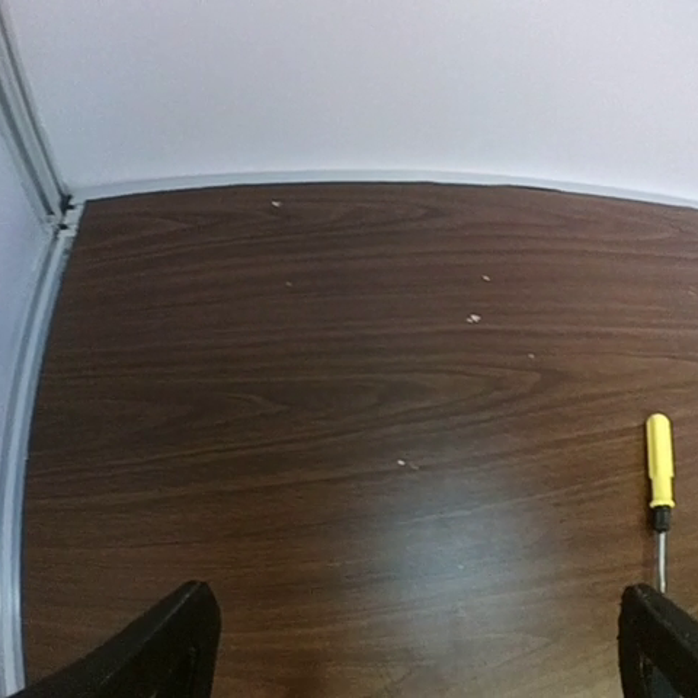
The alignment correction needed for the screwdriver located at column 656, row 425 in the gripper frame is 20 centimetres to the right and 11 centimetres down.
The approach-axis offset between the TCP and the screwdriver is 25 centimetres.
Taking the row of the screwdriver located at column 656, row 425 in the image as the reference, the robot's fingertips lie below it.
